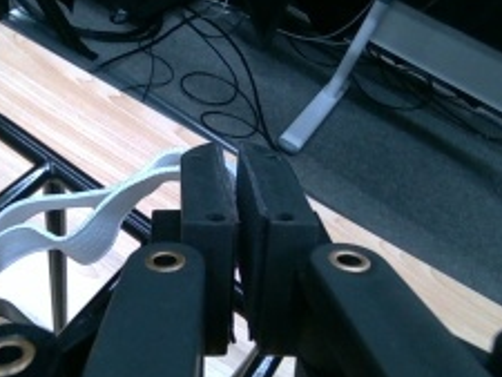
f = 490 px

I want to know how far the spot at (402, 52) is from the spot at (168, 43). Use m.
0.75 meters.
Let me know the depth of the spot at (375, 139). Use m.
1.61 meters.
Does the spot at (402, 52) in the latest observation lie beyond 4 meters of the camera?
No.
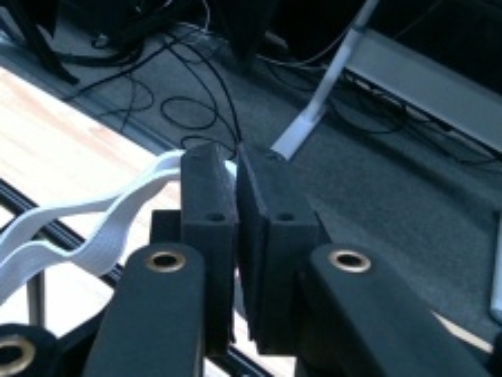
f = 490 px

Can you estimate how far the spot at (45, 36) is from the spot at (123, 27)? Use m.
0.26 meters.
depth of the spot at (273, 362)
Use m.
0.37 meters.
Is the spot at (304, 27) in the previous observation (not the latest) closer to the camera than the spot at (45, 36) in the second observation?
No.
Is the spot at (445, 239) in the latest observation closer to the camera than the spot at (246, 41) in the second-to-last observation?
Yes.
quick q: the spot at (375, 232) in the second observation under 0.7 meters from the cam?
No.
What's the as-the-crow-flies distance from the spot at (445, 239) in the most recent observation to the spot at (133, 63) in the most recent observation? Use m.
1.15 meters.
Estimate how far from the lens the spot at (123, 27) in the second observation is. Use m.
1.57 meters.
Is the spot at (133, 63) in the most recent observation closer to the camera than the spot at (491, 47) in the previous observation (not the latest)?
No.
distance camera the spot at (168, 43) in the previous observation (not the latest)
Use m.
1.63 meters.
